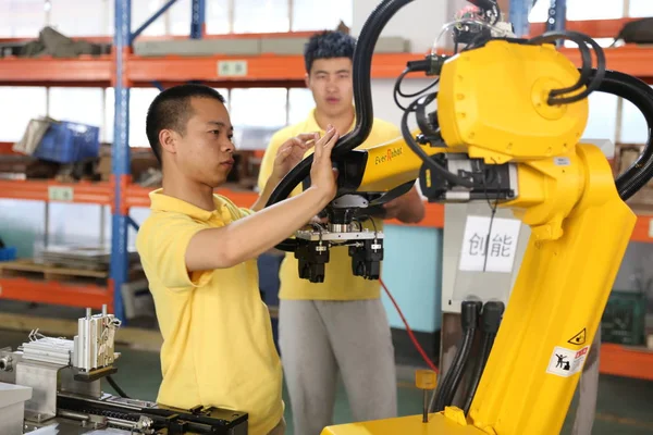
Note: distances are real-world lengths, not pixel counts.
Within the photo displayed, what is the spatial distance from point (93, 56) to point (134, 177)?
939mm

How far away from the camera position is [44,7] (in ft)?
26.8

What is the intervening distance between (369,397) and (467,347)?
57cm

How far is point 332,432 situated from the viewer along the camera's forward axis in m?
1.36

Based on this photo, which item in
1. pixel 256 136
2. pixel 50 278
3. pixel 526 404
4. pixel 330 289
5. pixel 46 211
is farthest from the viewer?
pixel 46 211

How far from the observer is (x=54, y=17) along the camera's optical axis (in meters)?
8.10

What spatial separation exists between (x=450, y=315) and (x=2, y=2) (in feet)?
25.8

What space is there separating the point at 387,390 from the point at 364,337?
21 centimetres

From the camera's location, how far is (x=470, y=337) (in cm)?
214

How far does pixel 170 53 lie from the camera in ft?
15.8

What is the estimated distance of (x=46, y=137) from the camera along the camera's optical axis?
553 cm

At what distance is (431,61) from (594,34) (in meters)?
4.23

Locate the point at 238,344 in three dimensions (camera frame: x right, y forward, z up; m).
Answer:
(-0.21, 1.70, -0.30)

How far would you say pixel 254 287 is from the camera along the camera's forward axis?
1831 mm

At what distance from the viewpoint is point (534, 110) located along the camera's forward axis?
44.9 inches

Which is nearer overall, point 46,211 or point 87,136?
point 87,136

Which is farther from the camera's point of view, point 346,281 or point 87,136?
point 87,136

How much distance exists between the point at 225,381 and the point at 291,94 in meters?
5.64

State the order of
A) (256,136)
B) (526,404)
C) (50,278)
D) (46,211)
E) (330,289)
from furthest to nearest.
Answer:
(46,211) → (256,136) → (50,278) → (330,289) → (526,404)

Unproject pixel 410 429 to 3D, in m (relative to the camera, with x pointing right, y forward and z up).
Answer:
(0.16, 1.38, -0.41)

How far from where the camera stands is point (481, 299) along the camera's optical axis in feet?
7.54

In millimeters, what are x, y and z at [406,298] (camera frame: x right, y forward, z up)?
(527, 4723, -534)
